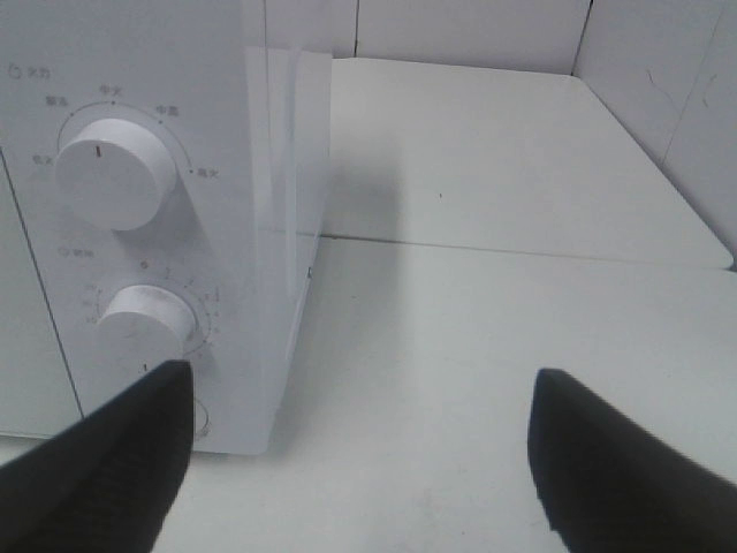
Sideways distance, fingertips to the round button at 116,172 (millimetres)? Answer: left: 84 millimetres
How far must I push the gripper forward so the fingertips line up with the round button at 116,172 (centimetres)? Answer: 9.5 centimetres
